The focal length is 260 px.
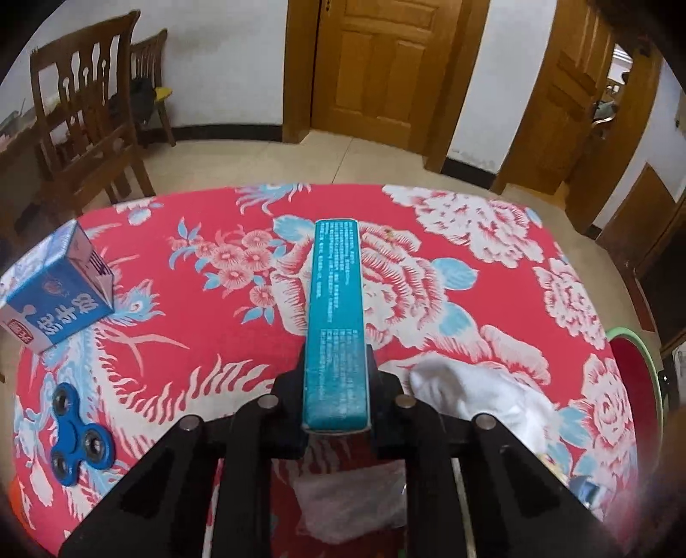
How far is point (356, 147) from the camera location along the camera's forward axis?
1497mm

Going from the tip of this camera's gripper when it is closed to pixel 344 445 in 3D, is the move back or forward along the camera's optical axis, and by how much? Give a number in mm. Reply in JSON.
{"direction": "back", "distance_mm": 18}

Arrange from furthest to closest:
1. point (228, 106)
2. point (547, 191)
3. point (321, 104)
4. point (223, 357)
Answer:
point (547, 191) → point (321, 104) → point (228, 106) → point (223, 357)

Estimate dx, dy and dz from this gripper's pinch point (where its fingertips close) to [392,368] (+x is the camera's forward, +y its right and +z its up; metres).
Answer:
(0.009, 0.029, -0.012)

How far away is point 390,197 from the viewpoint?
0.237 metres

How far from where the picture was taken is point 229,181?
1172 mm

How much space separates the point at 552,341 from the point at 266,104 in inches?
66.28

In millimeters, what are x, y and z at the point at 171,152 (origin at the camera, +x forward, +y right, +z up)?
(1389, -1170, 912)

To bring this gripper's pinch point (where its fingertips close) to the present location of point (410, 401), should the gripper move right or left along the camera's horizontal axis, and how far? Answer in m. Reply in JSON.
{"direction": "right", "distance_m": 0.022}

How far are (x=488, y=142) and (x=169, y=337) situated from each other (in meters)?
1.639

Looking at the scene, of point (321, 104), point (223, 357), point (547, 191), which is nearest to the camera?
point (223, 357)

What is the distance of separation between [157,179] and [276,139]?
0.778 metres

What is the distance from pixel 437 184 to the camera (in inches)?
52.51

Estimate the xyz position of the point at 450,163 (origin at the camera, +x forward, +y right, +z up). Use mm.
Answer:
(1346, 652, 713)

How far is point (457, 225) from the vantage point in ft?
0.735

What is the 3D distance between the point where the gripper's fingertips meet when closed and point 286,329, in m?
0.036

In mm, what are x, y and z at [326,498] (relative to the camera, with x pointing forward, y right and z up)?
(89, -6, -95)

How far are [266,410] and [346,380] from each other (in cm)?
2.7

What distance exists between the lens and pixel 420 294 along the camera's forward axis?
0.565ft

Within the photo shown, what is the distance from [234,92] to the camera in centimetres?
119.6

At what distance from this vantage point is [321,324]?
0.092 m

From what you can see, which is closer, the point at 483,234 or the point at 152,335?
the point at 152,335

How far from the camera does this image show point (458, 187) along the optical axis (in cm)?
135.7

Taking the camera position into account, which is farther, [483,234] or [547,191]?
[547,191]

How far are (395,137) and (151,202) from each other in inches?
65.13

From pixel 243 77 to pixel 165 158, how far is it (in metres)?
0.742

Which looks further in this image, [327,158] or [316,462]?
[327,158]
